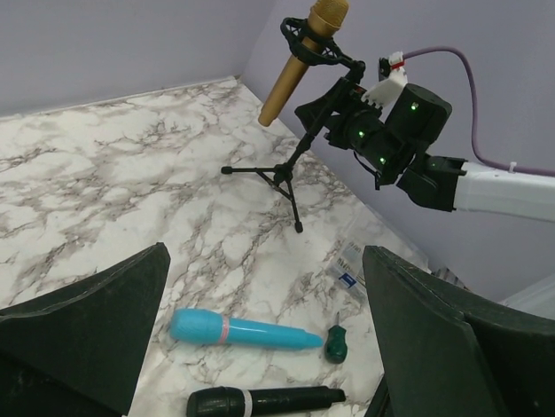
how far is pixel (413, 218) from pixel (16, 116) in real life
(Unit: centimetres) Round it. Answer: Approximately 82 cm.
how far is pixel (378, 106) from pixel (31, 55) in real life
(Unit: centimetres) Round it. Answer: Approximately 52 cm.
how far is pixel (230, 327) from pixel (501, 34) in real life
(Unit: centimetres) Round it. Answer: Approximately 68 cm.
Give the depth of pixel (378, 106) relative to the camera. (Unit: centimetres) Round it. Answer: It's about 54 cm away.
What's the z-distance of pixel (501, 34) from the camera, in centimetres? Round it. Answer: It's 62 cm away.
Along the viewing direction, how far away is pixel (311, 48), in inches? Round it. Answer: About 20 in from the camera.
